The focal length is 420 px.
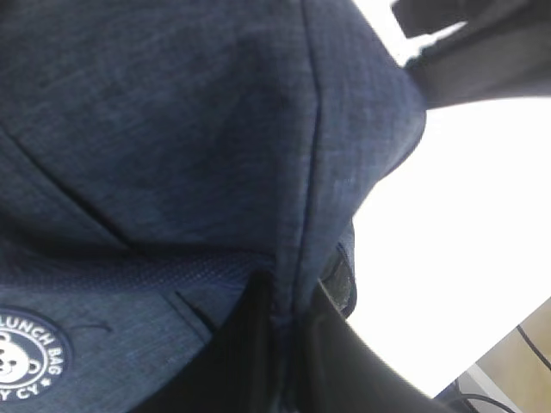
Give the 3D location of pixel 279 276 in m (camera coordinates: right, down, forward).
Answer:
(0.001, 0.021, 0.107)

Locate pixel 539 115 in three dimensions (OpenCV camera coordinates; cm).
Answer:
(24.2, -7.0, 39.3)

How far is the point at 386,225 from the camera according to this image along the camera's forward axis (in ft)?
1.163

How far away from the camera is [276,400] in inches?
3.67

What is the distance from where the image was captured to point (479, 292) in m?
0.388

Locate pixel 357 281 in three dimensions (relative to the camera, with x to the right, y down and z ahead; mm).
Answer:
(68, 74, 351)

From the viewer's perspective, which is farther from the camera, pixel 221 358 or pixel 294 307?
pixel 294 307

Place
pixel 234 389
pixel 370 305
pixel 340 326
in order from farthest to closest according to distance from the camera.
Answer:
pixel 370 305 → pixel 340 326 → pixel 234 389

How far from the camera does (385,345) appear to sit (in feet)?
1.189

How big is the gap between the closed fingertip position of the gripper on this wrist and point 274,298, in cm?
2.1

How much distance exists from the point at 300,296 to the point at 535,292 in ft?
1.302

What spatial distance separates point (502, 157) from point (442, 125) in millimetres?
70

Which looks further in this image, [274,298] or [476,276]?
[476,276]

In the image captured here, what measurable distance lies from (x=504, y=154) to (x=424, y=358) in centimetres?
19.5

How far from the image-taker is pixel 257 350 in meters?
0.080

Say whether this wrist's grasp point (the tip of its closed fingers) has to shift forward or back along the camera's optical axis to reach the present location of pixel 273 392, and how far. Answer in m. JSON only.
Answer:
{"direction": "back", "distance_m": 0.030}

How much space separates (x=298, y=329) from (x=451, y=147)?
12.61 inches

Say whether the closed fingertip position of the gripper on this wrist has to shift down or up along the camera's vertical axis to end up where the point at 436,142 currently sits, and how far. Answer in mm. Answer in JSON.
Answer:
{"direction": "up", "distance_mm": 74}

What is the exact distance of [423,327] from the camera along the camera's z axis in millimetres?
372

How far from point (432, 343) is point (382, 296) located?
6.9 centimetres

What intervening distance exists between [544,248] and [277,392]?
40.5 centimetres

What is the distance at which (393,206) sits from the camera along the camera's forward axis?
35.5 centimetres

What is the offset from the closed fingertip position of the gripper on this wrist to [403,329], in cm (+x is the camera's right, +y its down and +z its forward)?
(10.8, 8.7, 24.6)

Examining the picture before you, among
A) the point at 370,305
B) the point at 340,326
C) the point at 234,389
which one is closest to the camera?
the point at 234,389

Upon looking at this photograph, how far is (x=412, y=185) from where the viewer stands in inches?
14.13

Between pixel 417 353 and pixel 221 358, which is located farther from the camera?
pixel 417 353

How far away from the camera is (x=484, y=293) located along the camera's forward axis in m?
0.390
